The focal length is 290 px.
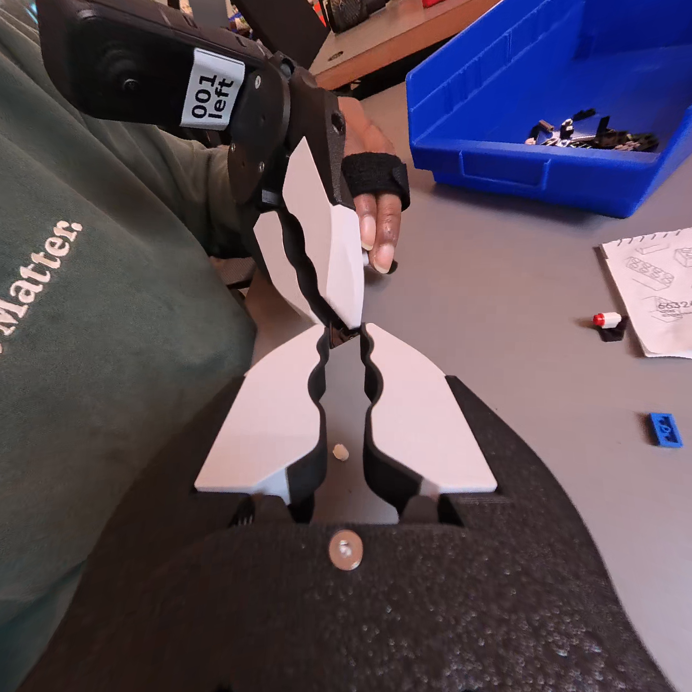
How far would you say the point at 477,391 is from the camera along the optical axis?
0.189m

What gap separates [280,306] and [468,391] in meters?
0.254

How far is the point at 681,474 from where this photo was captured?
0.442 ft

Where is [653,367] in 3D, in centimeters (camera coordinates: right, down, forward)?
(17.1, 1.2, 16.1)

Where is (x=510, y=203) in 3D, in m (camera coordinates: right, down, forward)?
(0.155, -0.134, 0.273)

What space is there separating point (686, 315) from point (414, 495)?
0.210 meters

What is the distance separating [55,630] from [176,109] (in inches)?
12.48

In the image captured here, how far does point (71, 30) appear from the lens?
10.4 centimetres

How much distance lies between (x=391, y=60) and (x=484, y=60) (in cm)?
33.9

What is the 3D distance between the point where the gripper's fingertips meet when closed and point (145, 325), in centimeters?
16.0

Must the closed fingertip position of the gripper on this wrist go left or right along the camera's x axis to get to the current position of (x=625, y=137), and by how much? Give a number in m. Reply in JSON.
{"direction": "right", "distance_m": 0.241}

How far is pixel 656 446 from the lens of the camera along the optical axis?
0.143 metres

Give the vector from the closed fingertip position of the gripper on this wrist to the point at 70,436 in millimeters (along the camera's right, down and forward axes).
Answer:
(-155, 59, 19)

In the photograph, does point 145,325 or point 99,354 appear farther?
point 145,325

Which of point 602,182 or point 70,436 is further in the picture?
point 602,182

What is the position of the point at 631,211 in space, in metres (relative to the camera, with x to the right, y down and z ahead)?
(0.208, -0.098, 0.211)

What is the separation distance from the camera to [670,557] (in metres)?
0.122

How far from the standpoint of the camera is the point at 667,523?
0.419 ft

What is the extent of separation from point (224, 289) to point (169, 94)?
159mm

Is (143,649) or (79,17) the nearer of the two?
(143,649)

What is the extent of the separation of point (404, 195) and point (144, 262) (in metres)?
0.198

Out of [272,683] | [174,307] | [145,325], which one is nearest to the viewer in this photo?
[272,683]

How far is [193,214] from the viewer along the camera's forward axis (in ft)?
1.200

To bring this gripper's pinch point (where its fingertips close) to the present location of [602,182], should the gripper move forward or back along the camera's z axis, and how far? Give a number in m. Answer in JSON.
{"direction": "forward", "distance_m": 0.057}

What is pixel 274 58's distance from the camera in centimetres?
14.4

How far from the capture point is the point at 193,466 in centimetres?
6.7

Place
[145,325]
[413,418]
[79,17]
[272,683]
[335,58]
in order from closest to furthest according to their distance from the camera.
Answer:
1. [272,683]
2. [413,418]
3. [79,17]
4. [145,325]
5. [335,58]
